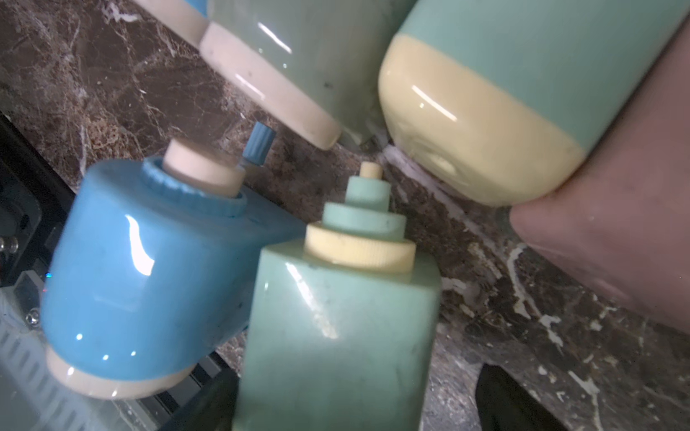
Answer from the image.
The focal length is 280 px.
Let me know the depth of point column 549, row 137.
Approximately 6.0 cm.
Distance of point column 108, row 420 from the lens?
Approximately 19.0 cm.
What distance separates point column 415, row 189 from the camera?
Approximately 14.3 cm.
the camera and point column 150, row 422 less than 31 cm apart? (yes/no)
Yes.
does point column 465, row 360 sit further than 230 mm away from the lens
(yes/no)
No.
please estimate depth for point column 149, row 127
Approximately 18.7 cm.
